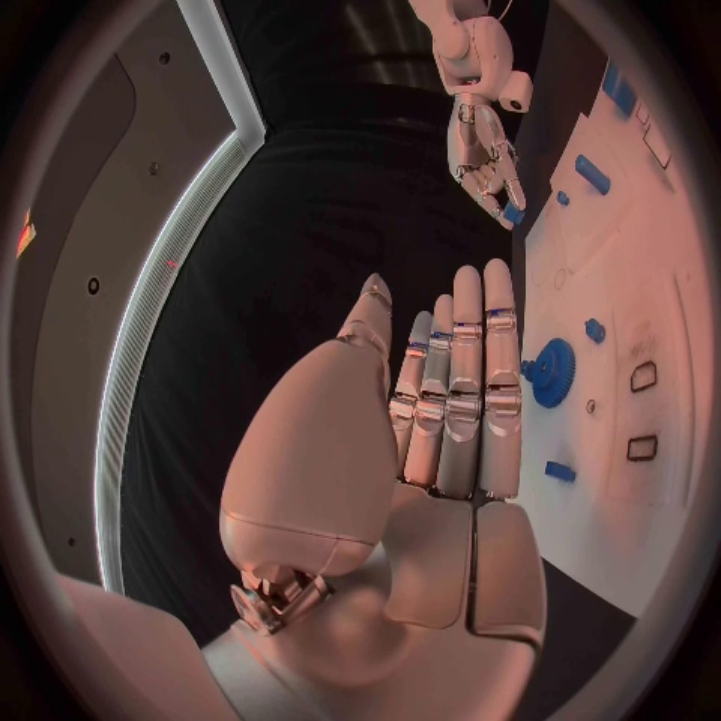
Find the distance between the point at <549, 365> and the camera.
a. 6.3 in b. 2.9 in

a

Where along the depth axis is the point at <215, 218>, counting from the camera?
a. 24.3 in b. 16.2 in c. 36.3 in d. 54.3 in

c

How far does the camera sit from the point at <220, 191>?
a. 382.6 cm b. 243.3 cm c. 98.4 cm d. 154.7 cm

c

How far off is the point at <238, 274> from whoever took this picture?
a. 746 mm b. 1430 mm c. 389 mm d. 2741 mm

a

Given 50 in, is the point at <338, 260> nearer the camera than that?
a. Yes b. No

a

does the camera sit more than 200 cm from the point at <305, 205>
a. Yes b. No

b

